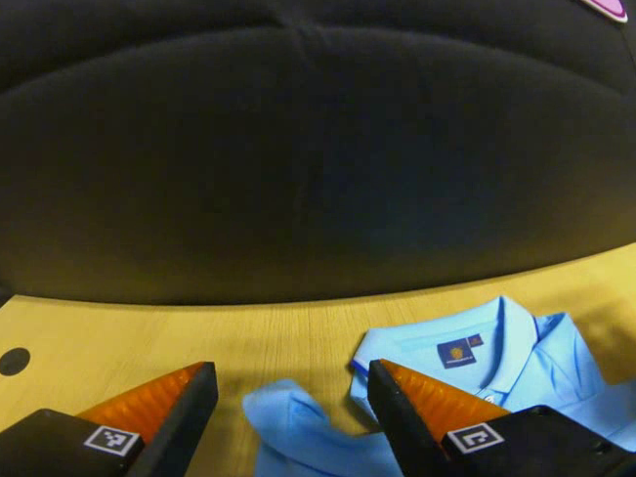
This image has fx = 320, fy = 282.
Query: Which sits closer to the camera, the surface at 342,337 or the blue shirt at 507,363, in this frame?
Result: blue shirt at 507,363
Query: What's nearer the camera in this picture, the surface at 157,390 or the surface at 413,193?
Result: surface at 157,390
Query: How much distance separates the camera from the surface at 363,310? [millimeters]
Result: 310
Query: Which has the lower depth value, the surface at 489,111 or the surface at 85,123?
Result: surface at 85,123
